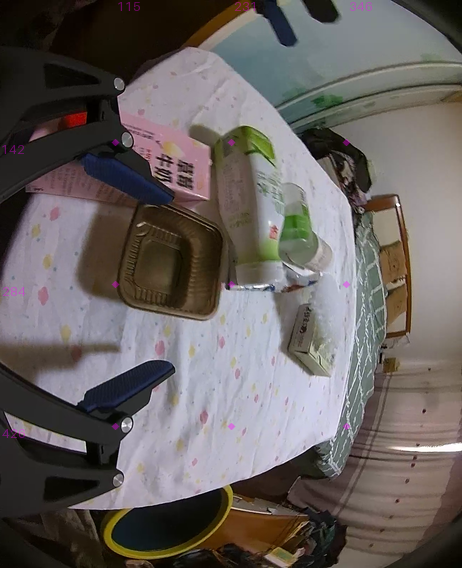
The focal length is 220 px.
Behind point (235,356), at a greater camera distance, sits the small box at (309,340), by 5 centimetres.
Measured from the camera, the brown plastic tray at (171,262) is 15 centimetres away.
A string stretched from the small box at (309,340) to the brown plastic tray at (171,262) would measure 20 centimetres.
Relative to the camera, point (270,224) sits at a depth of 18 centimetres.
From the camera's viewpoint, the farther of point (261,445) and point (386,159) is point (386,159).
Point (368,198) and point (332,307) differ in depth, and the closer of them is point (332,307).
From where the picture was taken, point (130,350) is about 13 centimetres away.
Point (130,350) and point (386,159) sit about 260 centimetres from each other.
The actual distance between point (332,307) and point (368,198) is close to 227 centimetres.
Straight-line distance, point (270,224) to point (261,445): 26 centimetres.
